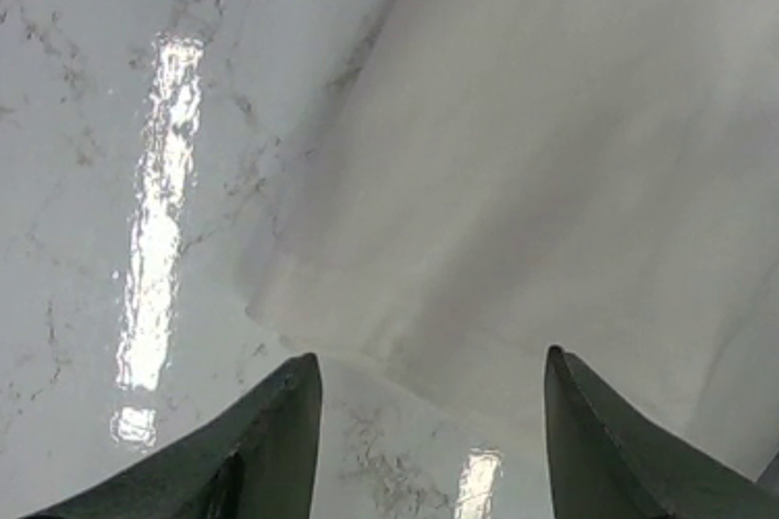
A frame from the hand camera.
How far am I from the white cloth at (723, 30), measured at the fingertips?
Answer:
approximately 18 centimetres
